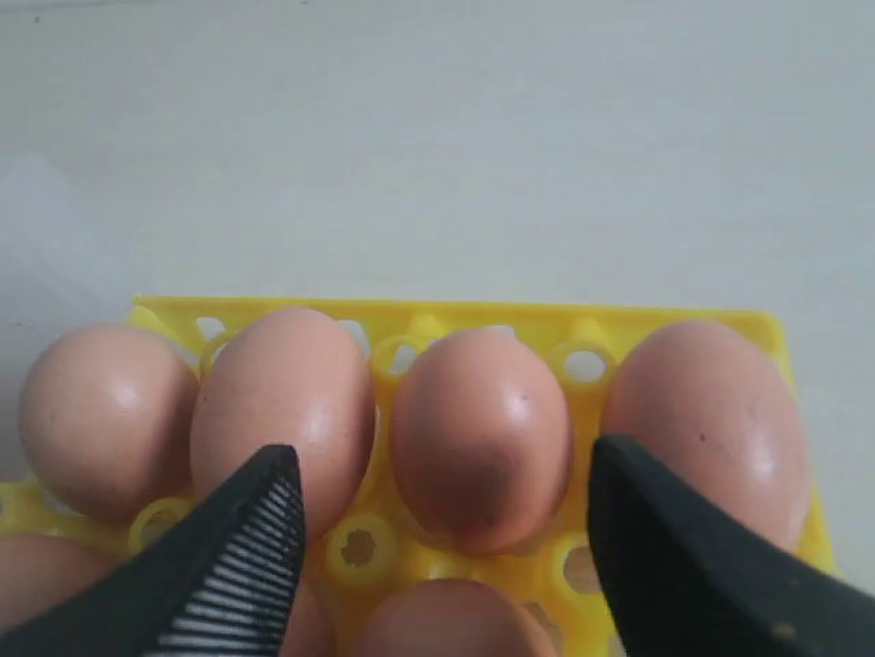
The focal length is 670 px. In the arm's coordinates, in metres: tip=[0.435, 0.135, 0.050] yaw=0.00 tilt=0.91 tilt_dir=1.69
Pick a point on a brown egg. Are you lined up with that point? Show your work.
Brown egg: pixel (481, 437)
Going straight down, the gripper lands at: (455, 519)
Error right in the picture ≈ 0.006 m
Error up in the picture ≈ 0.013 m
Picture right, in the arm's axes = (cos(yaw), sin(yaw)) = (cos(0.00), sin(0.00)) = (1.000, 0.000)
Picture up, in the arm's axes = (-sin(yaw), cos(yaw)) = (0.000, 1.000)
Move = error right * picture right + error up * picture up = 0.006 * (1.000, 0.000) + 0.013 * (0.000, 1.000) = (0.006, 0.013) m
New position = tip + move = (0.435, 0.135) + (0.006, 0.013) = (0.441, 0.148) m
Distance to move = sqrt(0.006^2 + 0.013^2) = 0.014 m
Lined up (within 0.02 m)? 0.014 < 0.02, so yes
